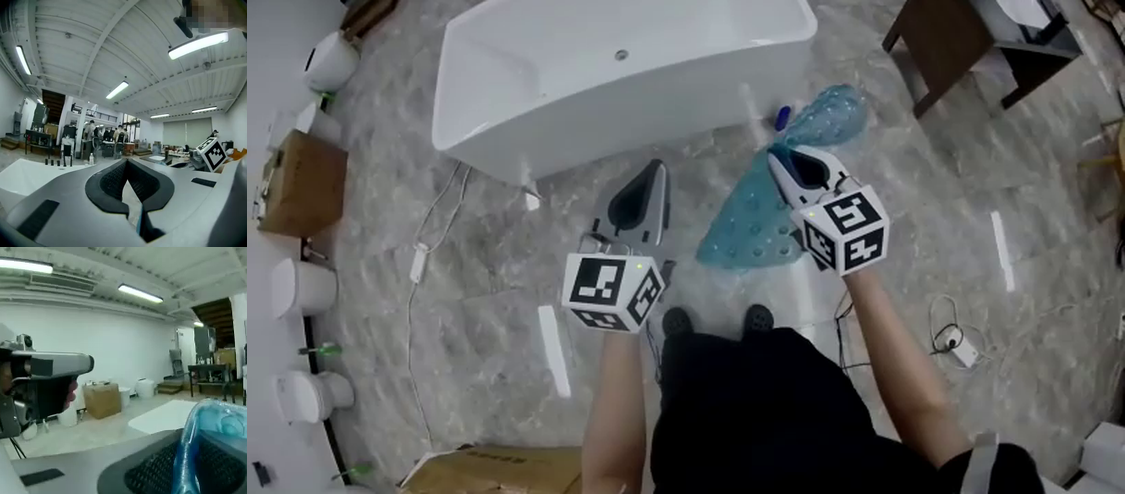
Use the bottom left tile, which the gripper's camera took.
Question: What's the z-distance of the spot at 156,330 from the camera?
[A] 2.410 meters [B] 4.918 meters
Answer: B

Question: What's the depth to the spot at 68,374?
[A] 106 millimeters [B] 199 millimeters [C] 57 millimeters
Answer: B

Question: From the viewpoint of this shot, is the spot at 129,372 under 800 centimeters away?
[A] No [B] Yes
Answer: B

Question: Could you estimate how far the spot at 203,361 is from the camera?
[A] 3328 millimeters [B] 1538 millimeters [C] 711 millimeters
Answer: A

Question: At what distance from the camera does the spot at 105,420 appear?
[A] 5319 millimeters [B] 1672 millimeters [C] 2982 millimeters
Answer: C

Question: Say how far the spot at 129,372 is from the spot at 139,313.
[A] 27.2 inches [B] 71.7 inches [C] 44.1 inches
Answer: B

